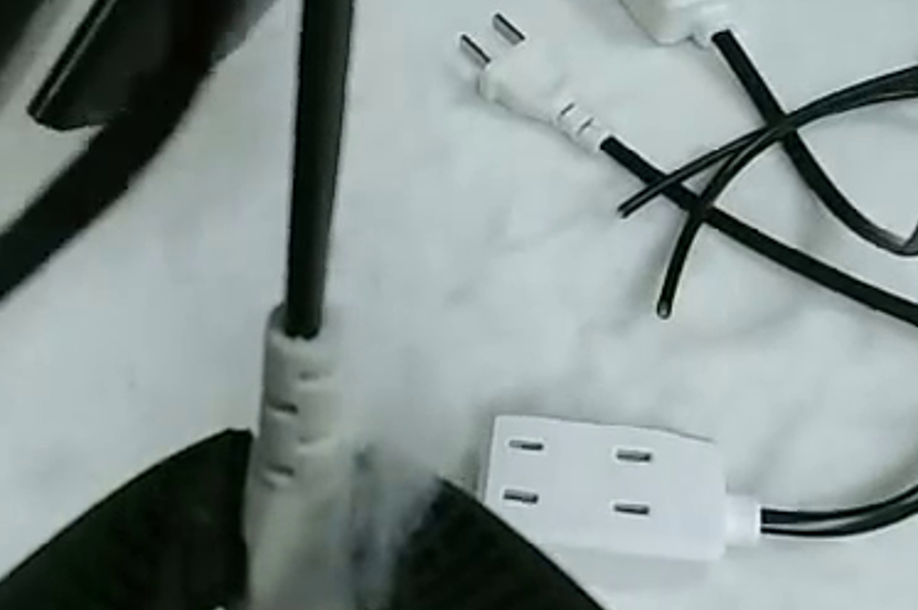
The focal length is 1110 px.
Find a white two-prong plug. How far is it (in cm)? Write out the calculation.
Position in the image: (525, 84)
Edge pixels: (515, 112), (555, 58)
Size in pixels = √((555 - 515)² + (112 - 58)²) = 67 px
Real size ≈ 1.8 cm
Depth = focal length × real size / size in pixels = 1110 × 1.8 / 67 = 29.8 cm
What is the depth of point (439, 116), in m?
0.307
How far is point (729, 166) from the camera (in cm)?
27.8
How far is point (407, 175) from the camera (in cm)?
29.7
